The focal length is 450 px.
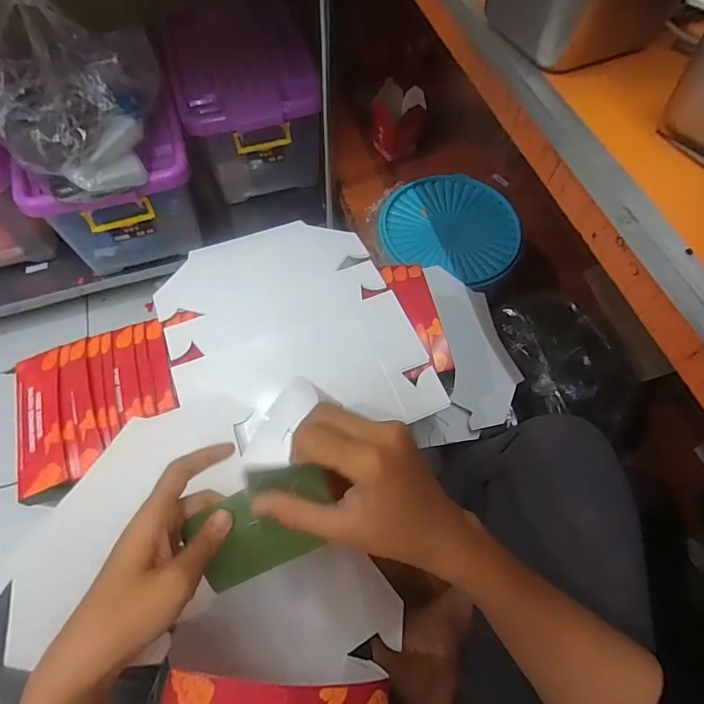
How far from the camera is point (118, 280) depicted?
3.750ft

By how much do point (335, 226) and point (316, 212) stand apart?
0.641ft

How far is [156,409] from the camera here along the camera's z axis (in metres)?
0.51

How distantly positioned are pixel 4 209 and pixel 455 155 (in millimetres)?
1083

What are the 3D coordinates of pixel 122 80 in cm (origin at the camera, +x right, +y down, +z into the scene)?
(-42.8, -50.5, 83.4)

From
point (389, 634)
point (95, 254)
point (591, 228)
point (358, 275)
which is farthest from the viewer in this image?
point (95, 254)

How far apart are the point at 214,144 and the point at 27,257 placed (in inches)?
21.34

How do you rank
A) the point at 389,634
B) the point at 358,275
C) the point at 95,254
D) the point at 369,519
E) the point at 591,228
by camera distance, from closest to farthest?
the point at 369,519, the point at 591,228, the point at 389,634, the point at 358,275, the point at 95,254

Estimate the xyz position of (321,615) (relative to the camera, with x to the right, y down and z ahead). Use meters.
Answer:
(-0.031, 0.271, 0.460)

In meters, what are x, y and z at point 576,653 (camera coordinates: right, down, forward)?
(0.140, 0.188, 0.279)

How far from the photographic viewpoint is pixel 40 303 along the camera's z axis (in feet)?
3.87

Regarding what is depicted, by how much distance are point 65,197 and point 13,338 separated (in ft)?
1.73

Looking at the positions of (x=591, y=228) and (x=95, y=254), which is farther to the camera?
(x=95, y=254)

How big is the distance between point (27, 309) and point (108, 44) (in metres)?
0.73

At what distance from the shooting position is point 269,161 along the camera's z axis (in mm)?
1147

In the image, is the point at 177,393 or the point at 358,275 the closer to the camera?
the point at 177,393

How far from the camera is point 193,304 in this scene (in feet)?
1.90

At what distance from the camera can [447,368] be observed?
546 millimetres

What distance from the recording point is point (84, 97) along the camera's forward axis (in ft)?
2.63

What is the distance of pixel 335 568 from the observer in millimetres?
480

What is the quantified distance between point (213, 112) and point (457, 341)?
0.82 meters

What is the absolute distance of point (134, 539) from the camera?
0.875 ft

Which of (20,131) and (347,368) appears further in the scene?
(20,131)
